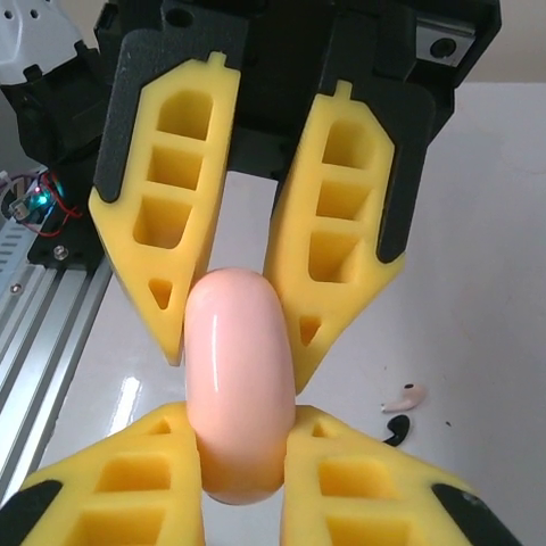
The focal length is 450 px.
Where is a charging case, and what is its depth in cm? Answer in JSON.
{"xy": [236, 387], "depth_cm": 7.5}
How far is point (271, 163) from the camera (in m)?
0.145
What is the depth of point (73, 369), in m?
0.353
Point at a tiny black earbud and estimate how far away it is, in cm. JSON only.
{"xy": [397, 429], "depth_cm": 29.6}
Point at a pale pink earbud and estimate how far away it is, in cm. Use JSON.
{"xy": [405, 398], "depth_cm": 31.3}
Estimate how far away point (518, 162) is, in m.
0.465
